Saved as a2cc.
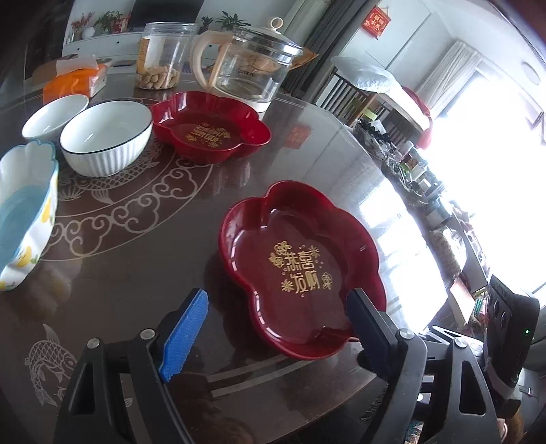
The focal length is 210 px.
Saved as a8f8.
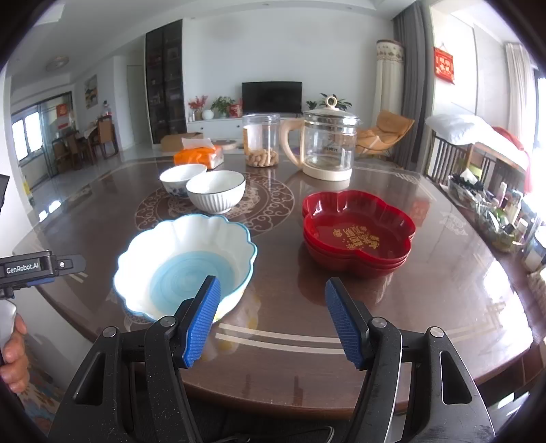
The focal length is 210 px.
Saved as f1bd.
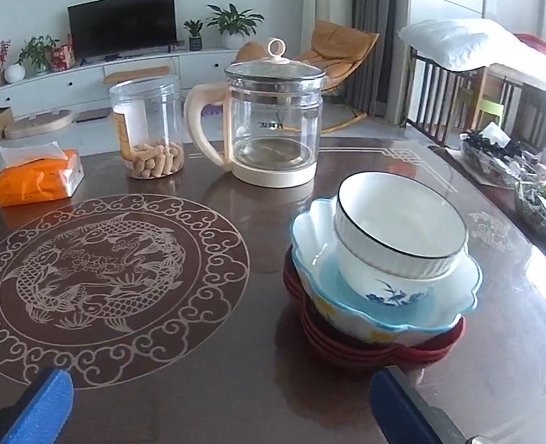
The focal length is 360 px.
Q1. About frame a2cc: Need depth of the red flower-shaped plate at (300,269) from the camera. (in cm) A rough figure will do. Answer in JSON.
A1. {"result_cm": 21}

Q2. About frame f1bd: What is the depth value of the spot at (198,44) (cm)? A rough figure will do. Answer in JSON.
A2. {"result_cm": 261}

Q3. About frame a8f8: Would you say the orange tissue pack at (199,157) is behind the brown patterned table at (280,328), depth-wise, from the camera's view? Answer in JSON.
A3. {"result": true}

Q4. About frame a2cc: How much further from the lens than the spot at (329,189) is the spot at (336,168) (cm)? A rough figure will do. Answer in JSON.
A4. {"result_cm": 6}

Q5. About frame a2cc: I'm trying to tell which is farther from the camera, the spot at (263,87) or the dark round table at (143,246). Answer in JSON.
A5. {"result": "spot at (263,87)"}

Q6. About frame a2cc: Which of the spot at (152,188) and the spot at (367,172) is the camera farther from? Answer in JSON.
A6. {"result": "spot at (367,172)"}

